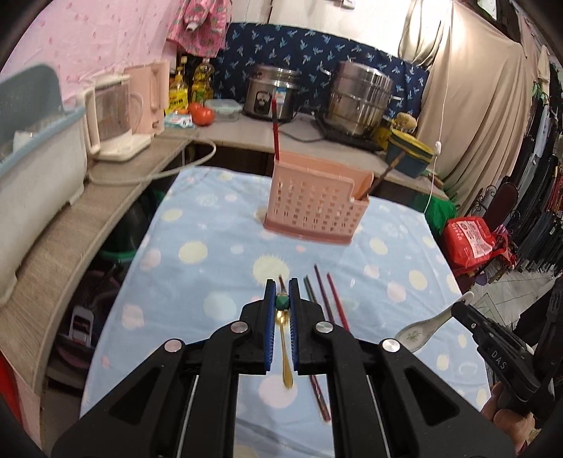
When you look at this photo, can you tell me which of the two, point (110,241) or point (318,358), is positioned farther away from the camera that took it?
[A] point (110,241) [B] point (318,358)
[A]
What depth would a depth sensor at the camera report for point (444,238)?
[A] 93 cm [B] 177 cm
[A]
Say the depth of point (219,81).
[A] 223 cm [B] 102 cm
[B]
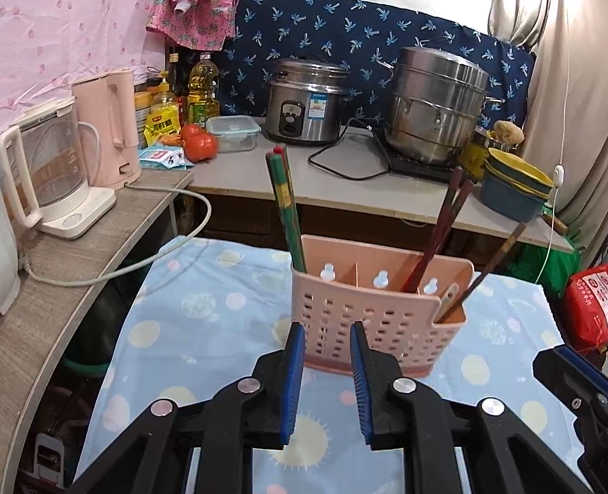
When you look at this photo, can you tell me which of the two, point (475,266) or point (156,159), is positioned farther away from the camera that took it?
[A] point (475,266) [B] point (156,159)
[A]
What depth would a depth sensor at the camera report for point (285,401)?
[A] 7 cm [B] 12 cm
[A]
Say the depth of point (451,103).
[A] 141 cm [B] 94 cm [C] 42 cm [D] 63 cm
[D]
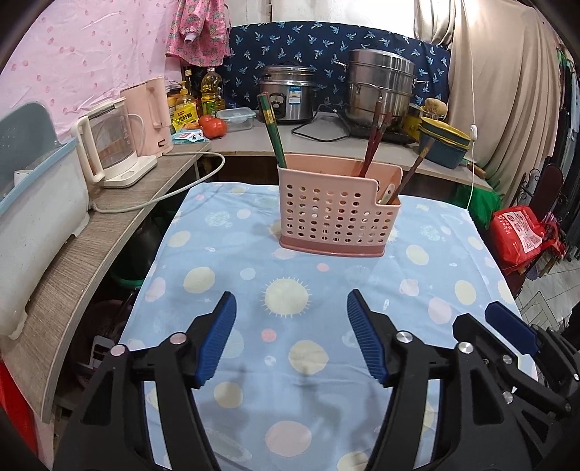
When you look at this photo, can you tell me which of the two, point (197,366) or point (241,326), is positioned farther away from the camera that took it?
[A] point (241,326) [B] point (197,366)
[A]
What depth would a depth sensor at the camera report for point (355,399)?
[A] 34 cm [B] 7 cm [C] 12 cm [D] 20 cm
[D]
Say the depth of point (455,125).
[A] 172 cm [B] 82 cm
[B]
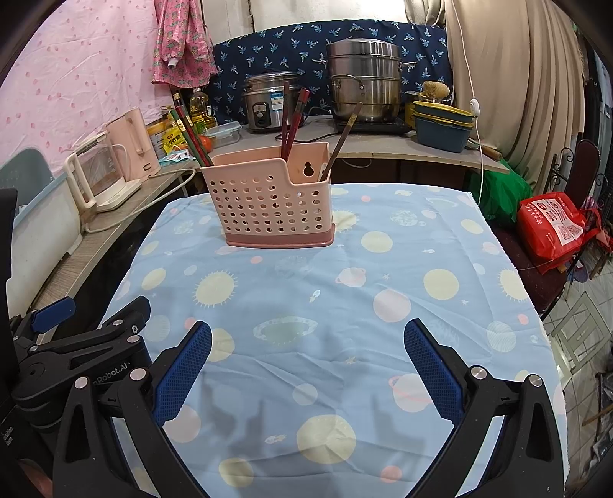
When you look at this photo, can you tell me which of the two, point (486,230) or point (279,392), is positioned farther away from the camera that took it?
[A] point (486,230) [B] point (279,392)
[A]
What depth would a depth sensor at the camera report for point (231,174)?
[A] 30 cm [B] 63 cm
[A]
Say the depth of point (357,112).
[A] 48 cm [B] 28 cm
[B]
